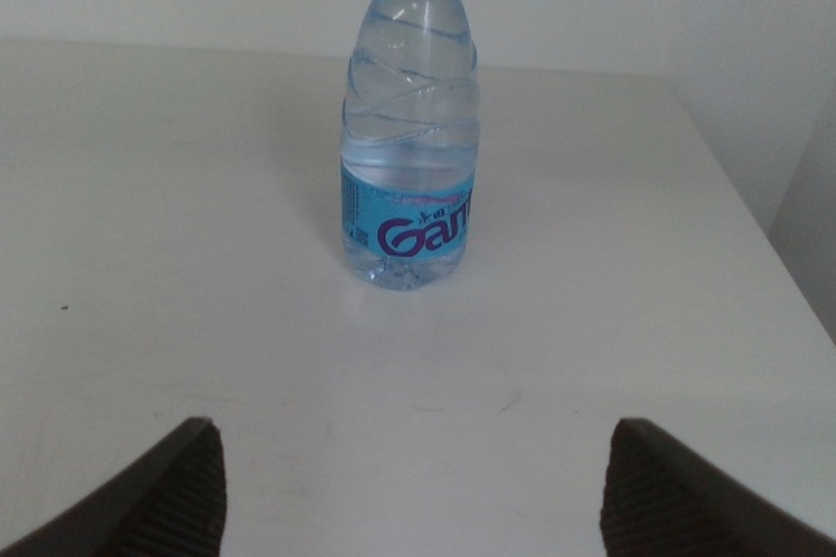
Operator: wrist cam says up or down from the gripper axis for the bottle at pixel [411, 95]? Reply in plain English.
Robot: It's up.
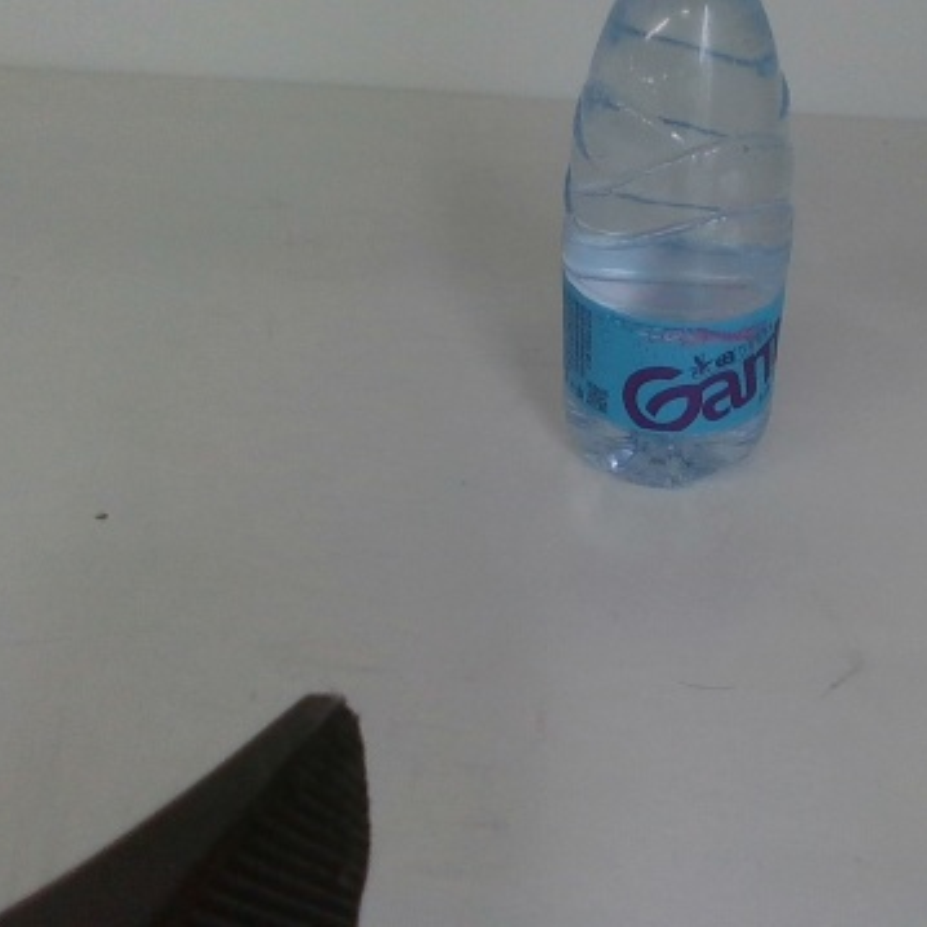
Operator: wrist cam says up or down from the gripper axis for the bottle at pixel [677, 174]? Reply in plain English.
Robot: It's up.
